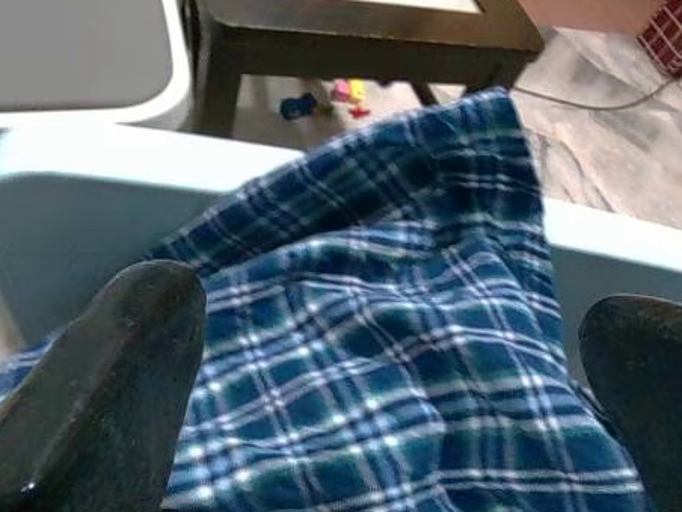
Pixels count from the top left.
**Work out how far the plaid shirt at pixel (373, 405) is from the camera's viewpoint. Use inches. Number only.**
6.6

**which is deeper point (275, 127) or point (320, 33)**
point (275, 127)

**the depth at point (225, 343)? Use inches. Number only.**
7.3

